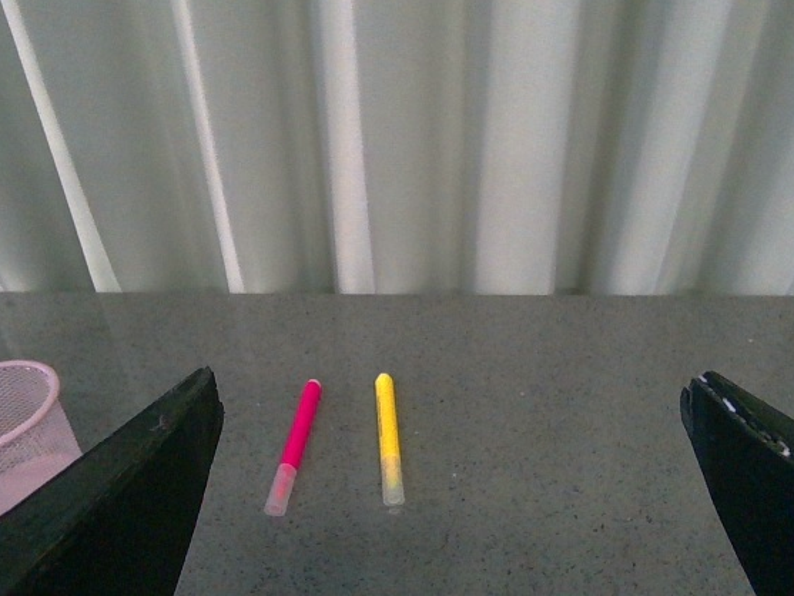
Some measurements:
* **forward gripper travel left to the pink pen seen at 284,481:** 21.2 cm
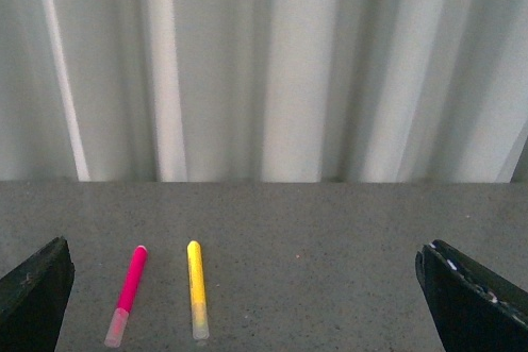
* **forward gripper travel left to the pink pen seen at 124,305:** 23.0 cm
